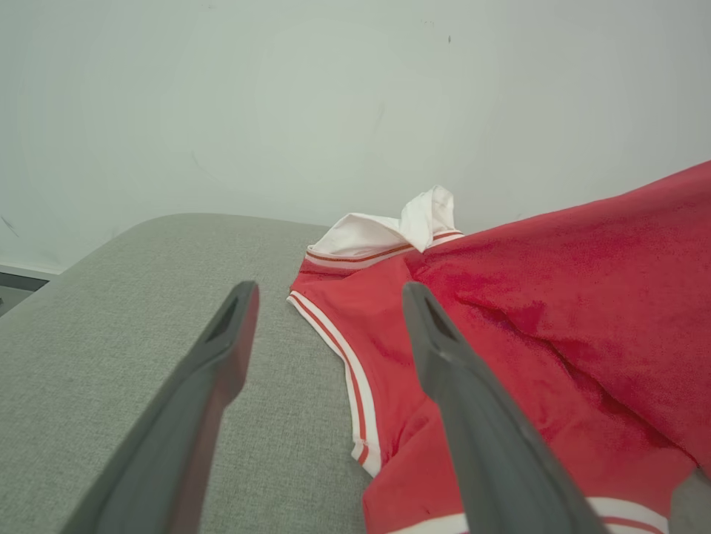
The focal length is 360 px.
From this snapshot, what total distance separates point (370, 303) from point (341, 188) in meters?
0.396

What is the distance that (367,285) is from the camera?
0.308 meters

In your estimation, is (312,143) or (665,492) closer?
(665,492)

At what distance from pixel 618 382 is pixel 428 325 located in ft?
0.759

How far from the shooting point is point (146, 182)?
647 millimetres

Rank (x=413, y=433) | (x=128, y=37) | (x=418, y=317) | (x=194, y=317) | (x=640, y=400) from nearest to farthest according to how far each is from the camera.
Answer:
(x=418, y=317) < (x=413, y=433) < (x=640, y=400) < (x=194, y=317) < (x=128, y=37)

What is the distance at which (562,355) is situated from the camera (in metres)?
0.280

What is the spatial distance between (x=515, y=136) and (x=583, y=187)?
0.147 m

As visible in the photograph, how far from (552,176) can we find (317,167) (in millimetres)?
391

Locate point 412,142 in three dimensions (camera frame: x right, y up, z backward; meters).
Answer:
(0.092, 0.203, -0.605)

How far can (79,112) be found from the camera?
23.36 inches

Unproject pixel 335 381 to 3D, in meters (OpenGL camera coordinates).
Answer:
(-0.014, -0.079, -0.242)

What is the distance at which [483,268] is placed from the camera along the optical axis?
1.025ft

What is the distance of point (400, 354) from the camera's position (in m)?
0.251

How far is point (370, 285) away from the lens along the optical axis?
30.7 centimetres

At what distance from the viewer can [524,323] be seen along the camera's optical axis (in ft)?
0.963

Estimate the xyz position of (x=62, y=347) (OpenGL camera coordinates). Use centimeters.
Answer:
(-22.2, -6.1, -24.2)

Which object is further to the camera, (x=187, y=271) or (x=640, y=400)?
(x=187, y=271)

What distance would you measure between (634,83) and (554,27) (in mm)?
149

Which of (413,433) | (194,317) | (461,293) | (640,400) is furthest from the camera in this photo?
(461,293)

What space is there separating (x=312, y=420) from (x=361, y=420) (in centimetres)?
3.0

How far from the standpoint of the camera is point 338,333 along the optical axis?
27.3cm

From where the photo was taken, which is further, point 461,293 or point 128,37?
point 128,37
